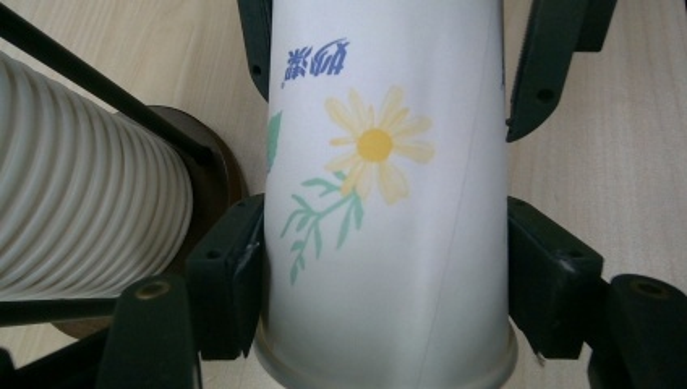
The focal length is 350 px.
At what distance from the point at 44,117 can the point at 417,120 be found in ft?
0.32

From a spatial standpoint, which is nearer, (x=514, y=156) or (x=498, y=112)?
(x=498, y=112)

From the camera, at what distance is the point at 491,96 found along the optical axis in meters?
0.06

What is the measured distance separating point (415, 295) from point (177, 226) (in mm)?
115

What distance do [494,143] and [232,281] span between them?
5.2 cm

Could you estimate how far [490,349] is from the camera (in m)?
0.06

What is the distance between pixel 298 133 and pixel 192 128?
117mm

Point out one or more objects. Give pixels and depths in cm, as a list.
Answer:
- cup [389,201]: 5.5 cm

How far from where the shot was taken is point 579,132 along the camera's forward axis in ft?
0.45

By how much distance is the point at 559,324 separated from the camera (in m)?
0.06

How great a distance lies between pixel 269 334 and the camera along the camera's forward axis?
6.7 centimetres

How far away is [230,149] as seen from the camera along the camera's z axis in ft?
0.55

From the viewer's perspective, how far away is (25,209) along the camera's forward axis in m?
0.09

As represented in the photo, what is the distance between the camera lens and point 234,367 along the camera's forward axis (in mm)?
139

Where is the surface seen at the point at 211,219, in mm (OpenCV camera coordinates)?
(-55, 10, 145)

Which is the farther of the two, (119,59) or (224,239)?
(119,59)

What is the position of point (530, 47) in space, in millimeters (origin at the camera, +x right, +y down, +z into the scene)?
(35, -28, 66)

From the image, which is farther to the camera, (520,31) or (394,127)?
(520,31)
